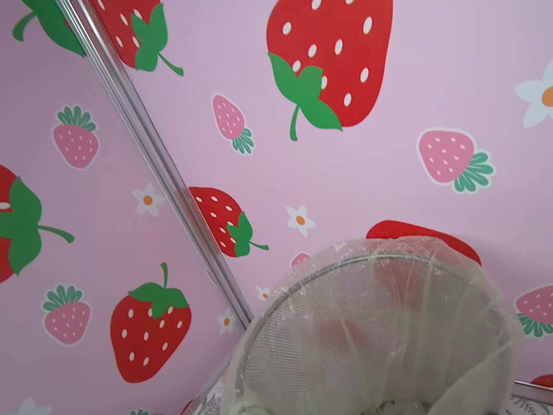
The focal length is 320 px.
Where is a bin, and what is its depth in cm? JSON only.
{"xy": [365, 265], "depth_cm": 41.8}
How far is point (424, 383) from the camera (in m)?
0.483
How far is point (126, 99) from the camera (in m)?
0.587
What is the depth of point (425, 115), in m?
0.385
